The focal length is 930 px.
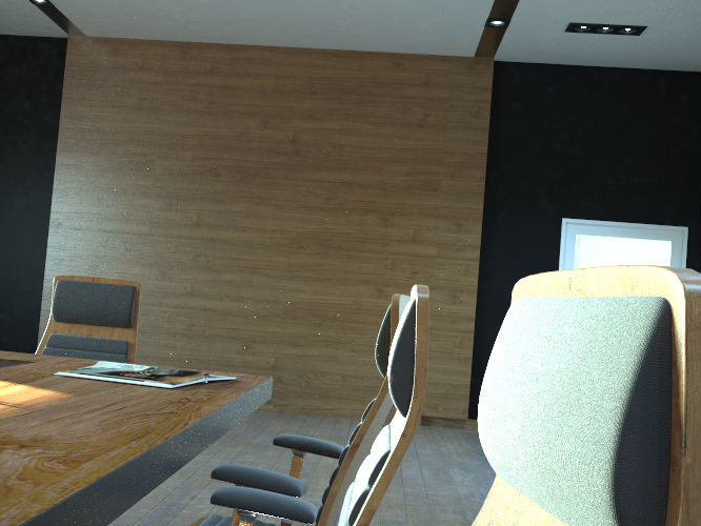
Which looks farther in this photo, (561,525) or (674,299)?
(561,525)

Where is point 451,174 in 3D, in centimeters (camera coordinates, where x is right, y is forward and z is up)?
(100, 941, 89)

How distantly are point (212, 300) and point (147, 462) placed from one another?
7885mm

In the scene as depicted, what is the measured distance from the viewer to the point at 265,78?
375 inches

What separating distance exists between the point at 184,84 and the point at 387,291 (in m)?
2.99

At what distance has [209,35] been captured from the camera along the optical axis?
9.30 meters

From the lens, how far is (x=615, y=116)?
9.50m

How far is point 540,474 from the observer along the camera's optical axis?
771 mm

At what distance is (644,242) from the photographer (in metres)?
9.45

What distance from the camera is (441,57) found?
9.48 metres

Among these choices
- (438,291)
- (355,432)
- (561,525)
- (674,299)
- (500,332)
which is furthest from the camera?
(438,291)

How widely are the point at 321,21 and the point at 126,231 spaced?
2.93 m

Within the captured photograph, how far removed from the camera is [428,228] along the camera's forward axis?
9392mm

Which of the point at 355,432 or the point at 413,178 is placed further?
the point at 413,178

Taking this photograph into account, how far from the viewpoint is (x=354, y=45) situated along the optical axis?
9344 mm

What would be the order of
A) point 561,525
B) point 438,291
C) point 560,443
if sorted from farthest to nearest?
point 438,291 → point 561,525 → point 560,443

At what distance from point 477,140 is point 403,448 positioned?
823cm

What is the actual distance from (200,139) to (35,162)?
1815 millimetres

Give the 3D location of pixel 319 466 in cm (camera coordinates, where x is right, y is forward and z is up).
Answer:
(-21, 634, -138)

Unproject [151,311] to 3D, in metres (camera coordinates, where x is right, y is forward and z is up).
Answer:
(-2.04, 9.44, -0.50)

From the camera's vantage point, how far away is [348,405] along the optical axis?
932cm

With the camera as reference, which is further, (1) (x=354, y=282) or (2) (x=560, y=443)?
(1) (x=354, y=282)

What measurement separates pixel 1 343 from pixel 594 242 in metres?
6.16
